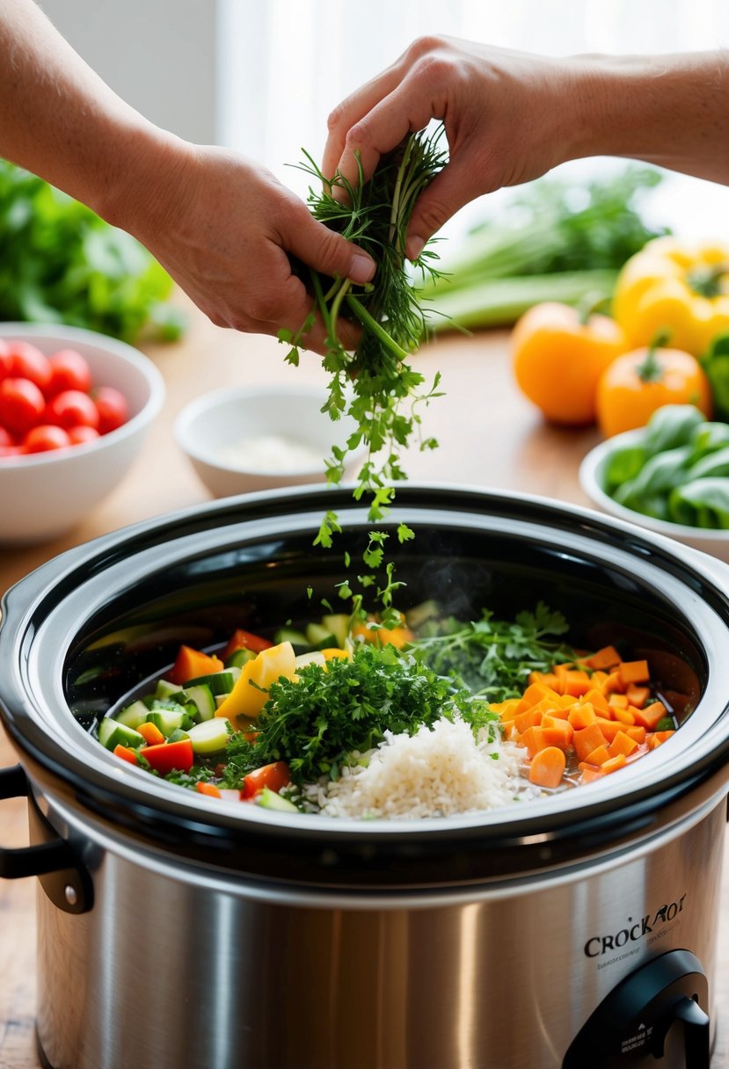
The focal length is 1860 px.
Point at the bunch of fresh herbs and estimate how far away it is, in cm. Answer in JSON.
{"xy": [376, 316], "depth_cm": 91.4}
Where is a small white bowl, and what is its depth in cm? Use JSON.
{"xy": [261, 437], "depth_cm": 133.1}
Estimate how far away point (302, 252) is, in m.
0.880
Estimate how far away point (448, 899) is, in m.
0.720
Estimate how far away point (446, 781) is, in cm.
81.0
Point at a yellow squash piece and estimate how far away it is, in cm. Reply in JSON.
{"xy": [258, 681], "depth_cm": 90.6}
